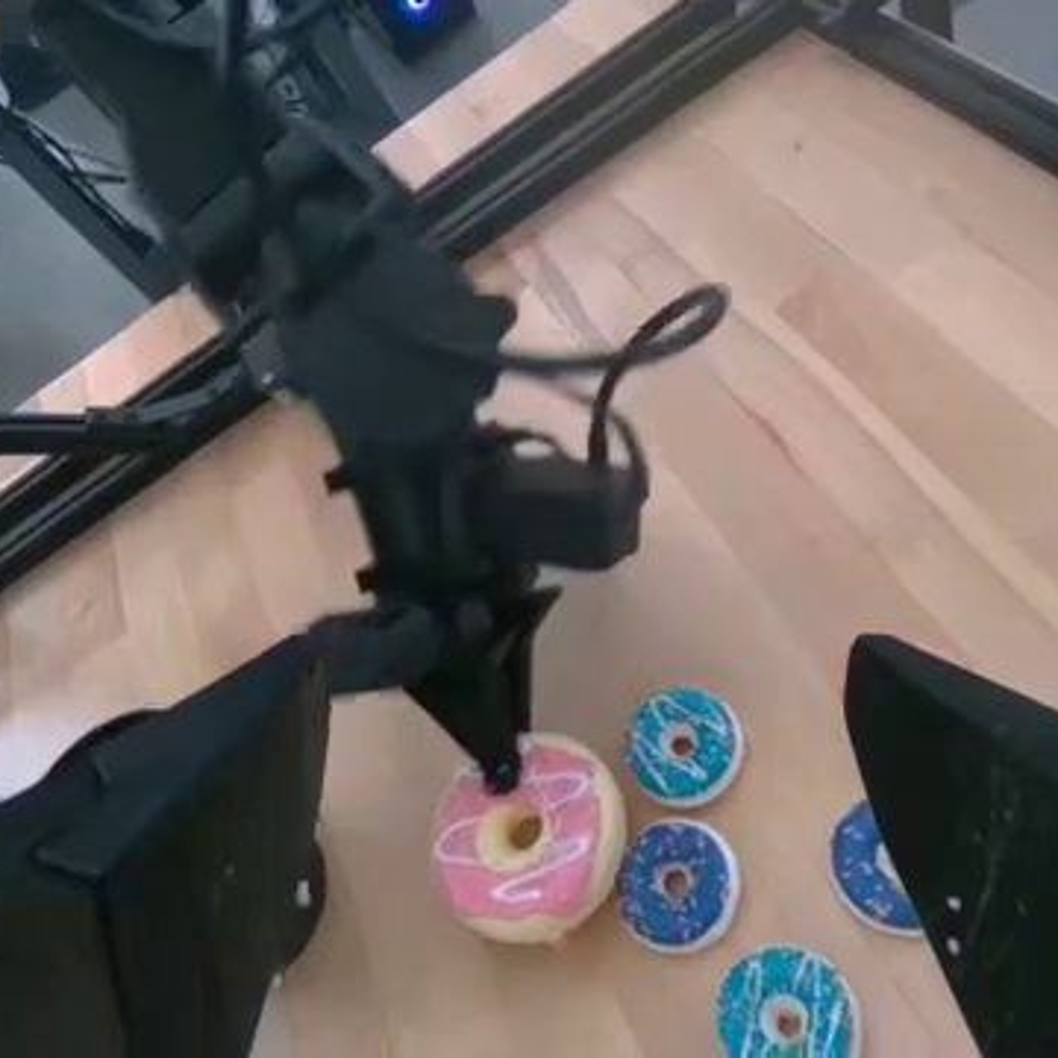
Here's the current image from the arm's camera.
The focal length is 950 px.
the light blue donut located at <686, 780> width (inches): 1.9
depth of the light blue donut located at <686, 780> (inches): 15.2
